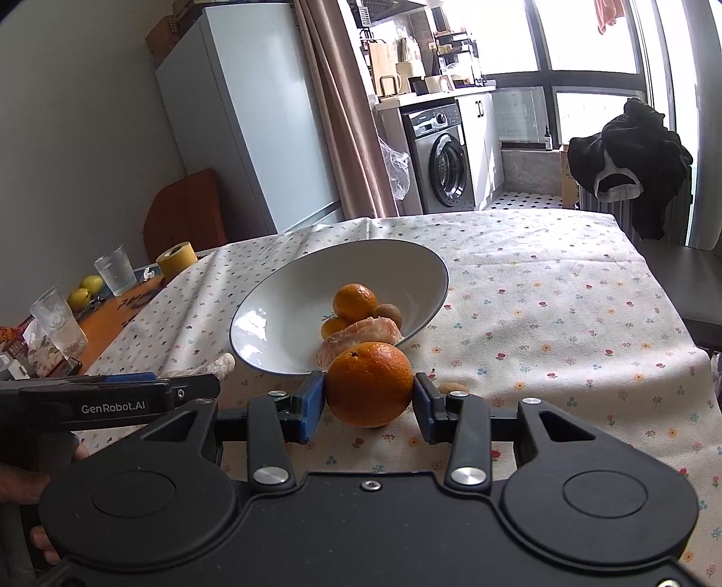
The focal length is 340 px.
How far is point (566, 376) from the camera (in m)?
0.20
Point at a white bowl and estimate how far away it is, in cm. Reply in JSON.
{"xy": [279, 319], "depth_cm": 33.5}
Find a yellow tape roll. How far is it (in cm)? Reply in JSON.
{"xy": [179, 258], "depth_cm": 55.5}
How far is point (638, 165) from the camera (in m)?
0.71
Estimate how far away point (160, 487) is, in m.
0.05
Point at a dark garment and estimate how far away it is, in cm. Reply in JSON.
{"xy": [635, 139], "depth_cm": 69.0}
